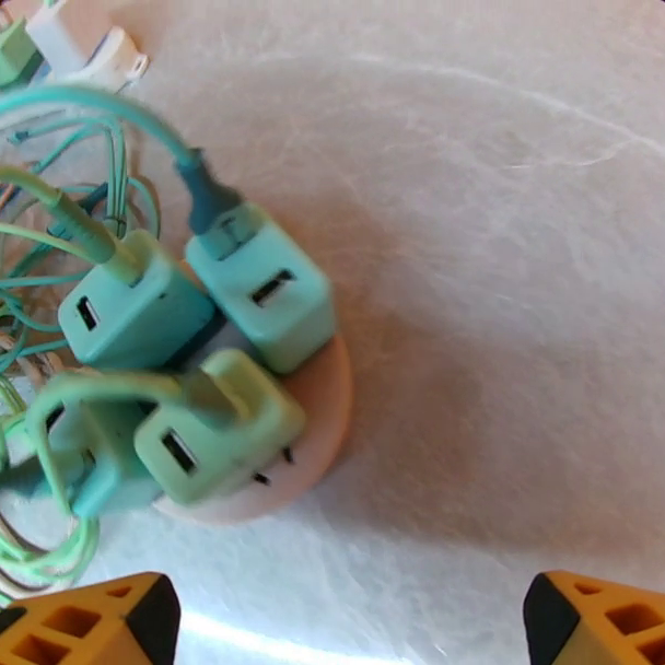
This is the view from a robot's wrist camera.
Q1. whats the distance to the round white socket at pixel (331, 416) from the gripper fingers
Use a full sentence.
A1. Measured at the fingertips, my distance to the round white socket at pixel (331, 416) is 8.2 cm.

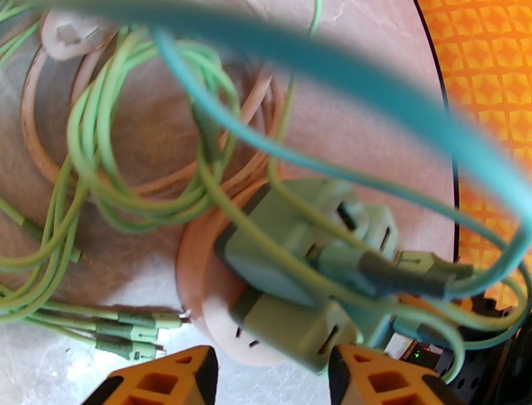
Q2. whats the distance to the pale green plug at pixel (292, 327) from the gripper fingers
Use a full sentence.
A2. Measured at the fingertips, my distance to the pale green plug at pixel (292, 327) is 1.4 cm.

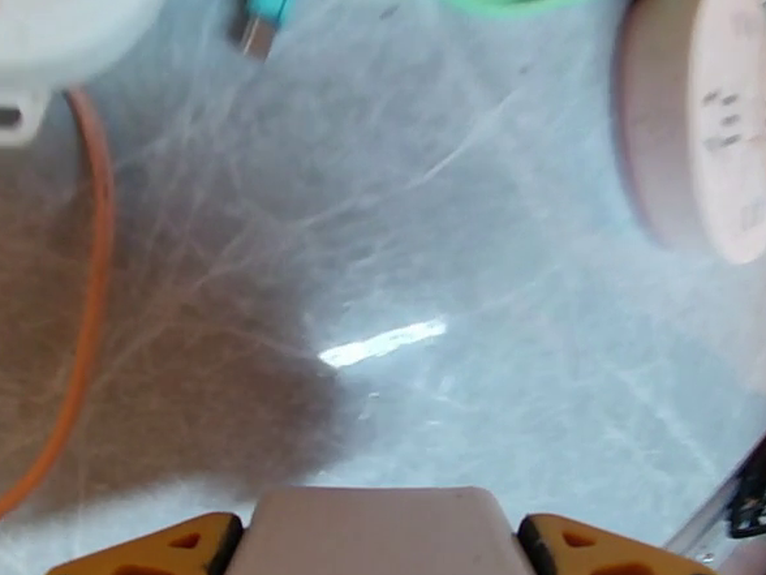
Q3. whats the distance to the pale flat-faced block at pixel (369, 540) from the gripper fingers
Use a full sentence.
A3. Measured at the fingertips, my distance to the pale flat-faced block at pixel (369, 540) is 2.0 cm.

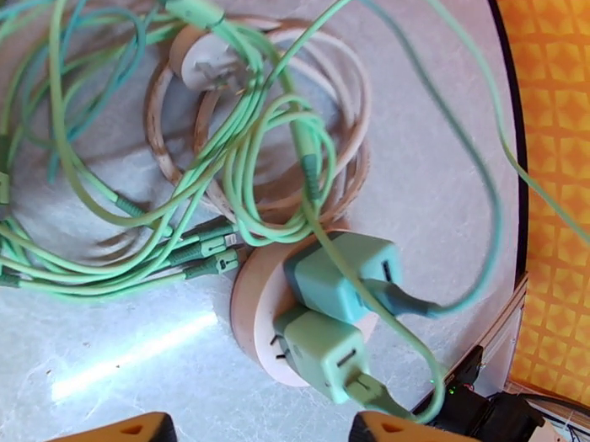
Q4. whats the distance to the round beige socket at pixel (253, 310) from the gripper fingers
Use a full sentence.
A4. Measured at the fingertips, my distance to the round beige socket at pixel (253, 310) is 9.6 cm.

